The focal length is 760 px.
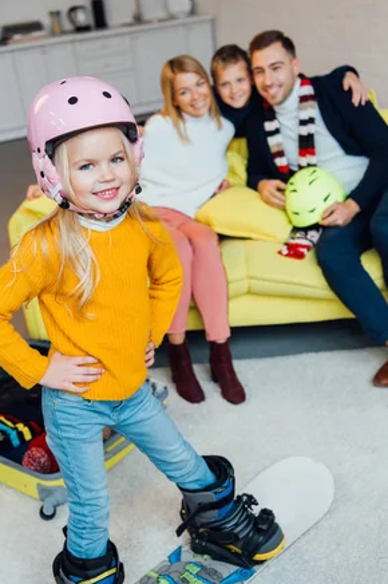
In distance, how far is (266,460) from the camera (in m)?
2.23

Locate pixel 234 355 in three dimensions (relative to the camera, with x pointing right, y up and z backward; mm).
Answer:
(153, -239, -2856)

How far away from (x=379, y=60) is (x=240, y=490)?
372cm

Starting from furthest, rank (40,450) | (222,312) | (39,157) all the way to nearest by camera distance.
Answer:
(222,312)
(40,450)
(39,157)

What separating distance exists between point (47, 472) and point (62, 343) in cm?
78

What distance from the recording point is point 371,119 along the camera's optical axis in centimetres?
272

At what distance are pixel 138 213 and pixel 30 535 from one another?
103 cm

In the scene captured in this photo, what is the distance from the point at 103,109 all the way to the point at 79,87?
2.3 inches

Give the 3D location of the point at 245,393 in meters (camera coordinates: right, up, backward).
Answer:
(0.18, -0.34, -2.59)

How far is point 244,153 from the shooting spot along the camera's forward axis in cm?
311

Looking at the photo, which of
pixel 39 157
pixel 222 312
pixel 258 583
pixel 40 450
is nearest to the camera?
pixel 39 157

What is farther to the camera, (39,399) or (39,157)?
(39,399)

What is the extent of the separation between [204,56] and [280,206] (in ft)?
15.5

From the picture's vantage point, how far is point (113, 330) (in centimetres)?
150

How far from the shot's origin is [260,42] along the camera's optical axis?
267 cm

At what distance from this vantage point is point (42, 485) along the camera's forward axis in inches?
82.6

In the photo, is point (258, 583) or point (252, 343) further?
point (252, 343)

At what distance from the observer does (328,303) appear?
2.70 meters

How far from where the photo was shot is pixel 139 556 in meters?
1.93

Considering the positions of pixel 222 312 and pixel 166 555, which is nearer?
pixel 166 555

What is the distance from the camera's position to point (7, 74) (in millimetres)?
6350

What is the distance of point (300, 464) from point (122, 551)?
55cm

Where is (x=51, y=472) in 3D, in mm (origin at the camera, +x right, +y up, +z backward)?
(-405, -512, -2158)
